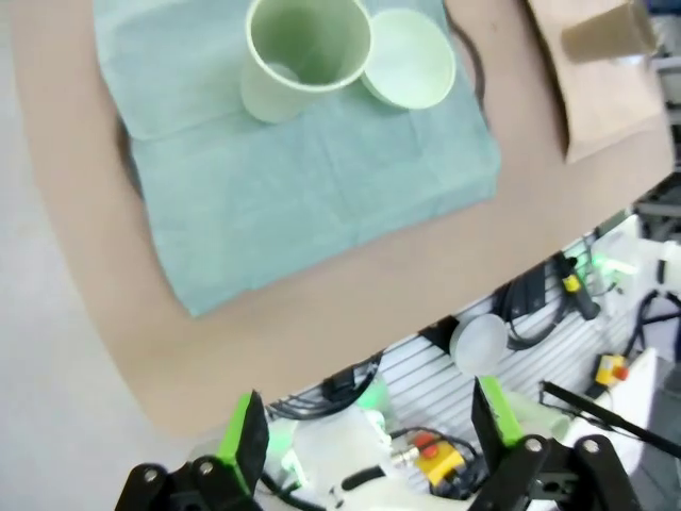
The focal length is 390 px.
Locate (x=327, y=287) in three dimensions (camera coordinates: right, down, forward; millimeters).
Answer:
(-13, 30, 429)

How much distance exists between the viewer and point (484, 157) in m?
0.440

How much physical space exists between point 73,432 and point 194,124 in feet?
3.311

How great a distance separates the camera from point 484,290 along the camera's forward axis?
0.505 m

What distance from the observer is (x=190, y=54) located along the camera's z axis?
1.084 ft

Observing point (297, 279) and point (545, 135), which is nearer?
point (297, 279)

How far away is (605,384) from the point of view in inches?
32.54

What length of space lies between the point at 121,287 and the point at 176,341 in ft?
0.264

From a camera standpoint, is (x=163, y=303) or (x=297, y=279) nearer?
(x=163, y=303)

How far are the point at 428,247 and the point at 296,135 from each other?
0.206 metres

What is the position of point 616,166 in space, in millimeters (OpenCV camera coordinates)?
(520, -177, 581)

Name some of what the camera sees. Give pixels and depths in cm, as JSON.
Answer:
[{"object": "pale green tumbler", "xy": [303, 54], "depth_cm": 32.8}]

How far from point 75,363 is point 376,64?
3.230ft

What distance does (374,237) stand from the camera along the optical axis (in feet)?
1.432

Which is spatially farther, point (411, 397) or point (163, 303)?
point (411, 397)

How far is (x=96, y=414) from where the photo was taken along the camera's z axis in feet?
2.826

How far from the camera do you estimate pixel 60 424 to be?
2.774ft

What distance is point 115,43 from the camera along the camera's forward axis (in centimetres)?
29.2
